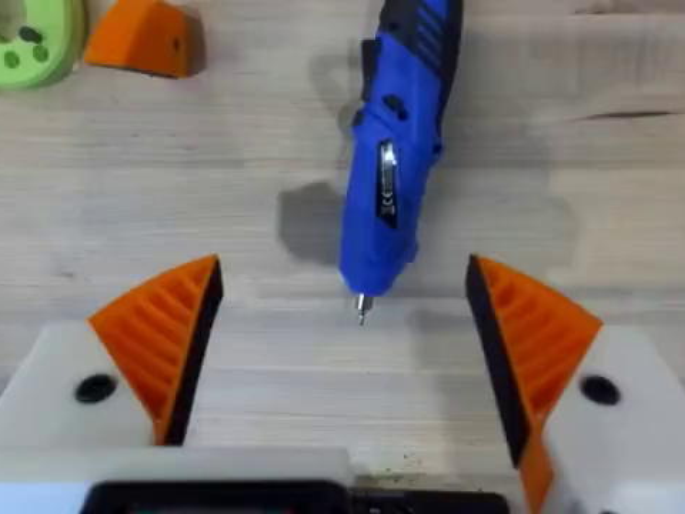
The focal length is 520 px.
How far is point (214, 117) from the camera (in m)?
0.34
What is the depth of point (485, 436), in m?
0.39
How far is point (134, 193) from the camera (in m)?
0.35
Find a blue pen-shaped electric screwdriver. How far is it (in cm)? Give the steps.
Position in the image: (410, 57)
Opposite edges: (355, 155), (434, 164)
Span in the image = sqrt((434 - 355)**2 + (164 - 155)**2) = 80 px
Real span ~ 4.7 cm
Depth = focal length * real span / span in the image = 520 * 4.7 / 80 = 30.6 cm
